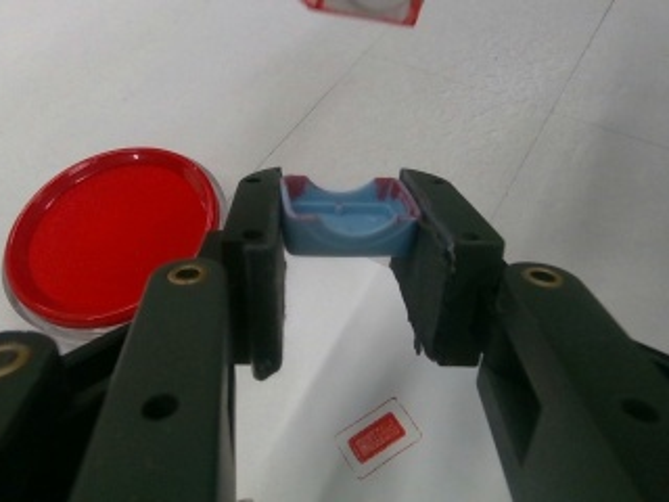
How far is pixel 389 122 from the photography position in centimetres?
20.2

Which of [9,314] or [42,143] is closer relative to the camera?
[9,314]

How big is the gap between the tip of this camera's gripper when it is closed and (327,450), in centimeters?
6.4

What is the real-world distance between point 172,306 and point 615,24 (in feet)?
0.89

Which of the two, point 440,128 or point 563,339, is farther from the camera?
point 440,128

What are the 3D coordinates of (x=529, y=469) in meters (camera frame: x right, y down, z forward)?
(0.028, 0.032, 0.067)

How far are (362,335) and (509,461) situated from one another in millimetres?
76

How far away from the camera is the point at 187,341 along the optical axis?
0.06 meters

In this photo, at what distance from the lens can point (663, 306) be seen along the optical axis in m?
0.15

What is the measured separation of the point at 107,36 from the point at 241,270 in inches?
9.34

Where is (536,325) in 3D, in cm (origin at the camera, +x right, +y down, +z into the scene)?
(2.9, 1.1, 6.7)

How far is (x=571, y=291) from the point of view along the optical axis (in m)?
0.08

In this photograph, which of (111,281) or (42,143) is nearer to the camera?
(111,281)

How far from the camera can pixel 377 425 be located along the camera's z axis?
0.13m

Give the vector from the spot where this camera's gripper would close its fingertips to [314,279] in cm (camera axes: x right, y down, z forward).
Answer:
(-0.6, 1.4, 5.1)

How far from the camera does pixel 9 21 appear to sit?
262 mm

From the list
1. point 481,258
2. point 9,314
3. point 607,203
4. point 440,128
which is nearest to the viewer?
point 481,258

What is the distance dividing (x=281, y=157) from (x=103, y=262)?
0.08m

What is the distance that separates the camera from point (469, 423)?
13.1cm

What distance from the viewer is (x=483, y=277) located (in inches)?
3.22

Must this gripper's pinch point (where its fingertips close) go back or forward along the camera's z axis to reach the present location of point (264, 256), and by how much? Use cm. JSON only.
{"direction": "back", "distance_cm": 2.8}

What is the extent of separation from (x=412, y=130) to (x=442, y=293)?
0.430 ft

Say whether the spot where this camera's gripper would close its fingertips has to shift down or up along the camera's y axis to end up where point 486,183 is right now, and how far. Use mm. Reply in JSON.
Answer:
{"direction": "up", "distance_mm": 22}

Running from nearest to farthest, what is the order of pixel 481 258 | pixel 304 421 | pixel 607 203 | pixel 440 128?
pixel 481 258, pixel 304 421, pixel 607 203, pixel 440 128

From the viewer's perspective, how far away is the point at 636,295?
0.501 feet

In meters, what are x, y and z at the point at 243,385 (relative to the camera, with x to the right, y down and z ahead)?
(-0.028, 0.042, 0.139)
